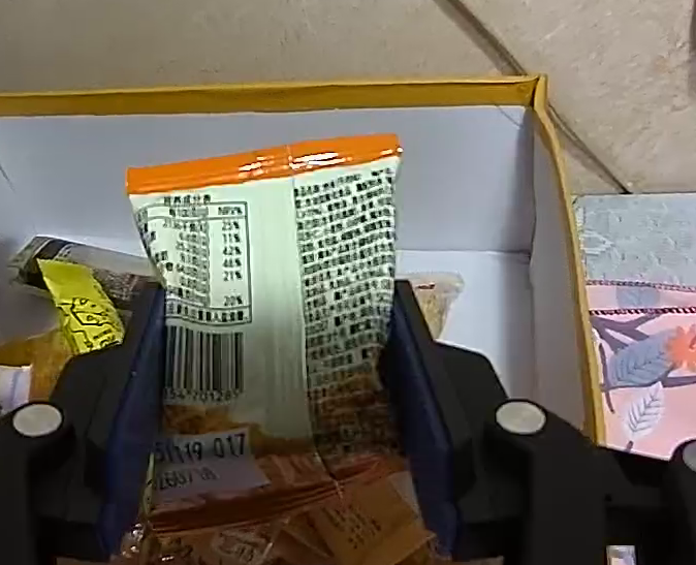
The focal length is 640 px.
1. Give the 3D distance separating the orange-topped pale green snack bag at (279,279) and the point at (442,399).
4.5 centimetres.
2. Distance of the orange-topped pale green snack bag at (279,279) from the lens?
12.1 centimetres.
3. Can you tell how far the point at (651,451) is from the camera?
26.9 centimetres.
4. what is distance of the point at (634,148) to the camera
36.0 centimetres.
5. The point at (668,325): less than 73 centimetres from camera?
Yes.
6. How far apart, point to point, are the point at (419,71) and the point at (668,325)?
19.6 centimetres.
